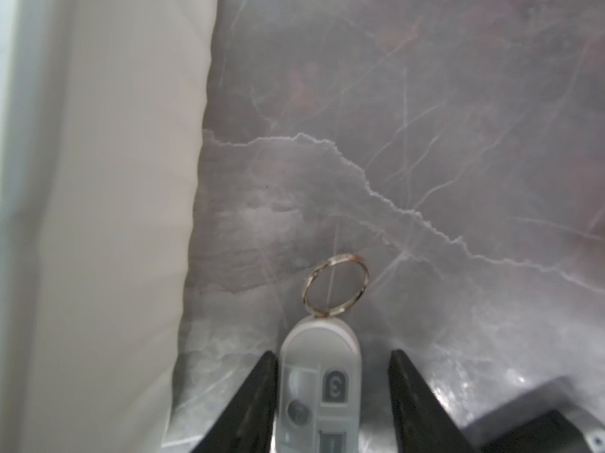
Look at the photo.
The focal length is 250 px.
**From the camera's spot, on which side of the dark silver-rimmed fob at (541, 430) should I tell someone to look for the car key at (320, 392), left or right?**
left

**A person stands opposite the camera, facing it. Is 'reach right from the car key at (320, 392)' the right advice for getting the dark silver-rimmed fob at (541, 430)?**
no

